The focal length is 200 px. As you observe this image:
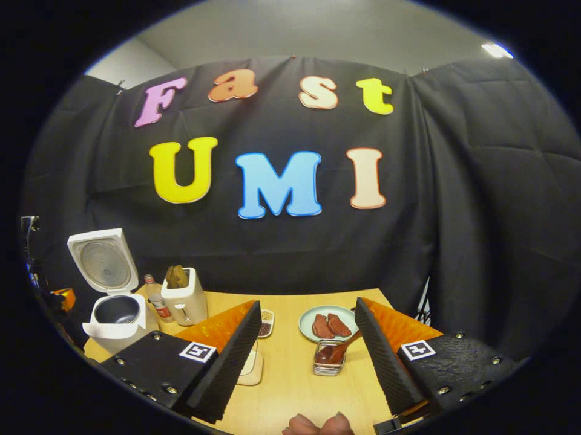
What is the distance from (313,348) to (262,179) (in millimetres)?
702

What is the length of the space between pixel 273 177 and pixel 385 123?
623 millimetres

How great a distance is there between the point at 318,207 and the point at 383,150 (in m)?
0.436

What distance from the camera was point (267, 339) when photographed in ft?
1.593

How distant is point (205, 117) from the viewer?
66.7 centimetres

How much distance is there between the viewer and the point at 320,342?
39.5 cm

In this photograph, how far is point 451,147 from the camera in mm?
591

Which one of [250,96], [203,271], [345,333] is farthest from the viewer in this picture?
[203,271]

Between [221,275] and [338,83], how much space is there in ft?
3.852

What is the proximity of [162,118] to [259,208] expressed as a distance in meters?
0.693

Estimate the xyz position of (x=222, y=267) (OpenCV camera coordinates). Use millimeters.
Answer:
(-306, 248, 798)

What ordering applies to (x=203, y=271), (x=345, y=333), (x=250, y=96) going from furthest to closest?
(x=203, y=271) → (x=250, y=96) → (x=345, y=333)

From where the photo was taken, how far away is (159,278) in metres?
0.762

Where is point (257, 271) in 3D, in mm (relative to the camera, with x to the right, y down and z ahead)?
(-148, 269, 814)

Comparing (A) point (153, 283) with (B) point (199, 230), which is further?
(B) point (199, 230)

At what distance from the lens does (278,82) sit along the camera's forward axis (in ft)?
2.228

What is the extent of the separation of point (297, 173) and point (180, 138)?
548mm

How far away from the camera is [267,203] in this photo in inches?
30.43

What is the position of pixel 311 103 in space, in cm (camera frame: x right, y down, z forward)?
(8.3, -57.4, 71.5)

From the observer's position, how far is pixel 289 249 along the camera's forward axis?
0.810 m

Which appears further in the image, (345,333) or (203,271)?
(203,271)

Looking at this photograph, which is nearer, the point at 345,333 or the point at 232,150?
the point at 345,333

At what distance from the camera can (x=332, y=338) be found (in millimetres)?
458
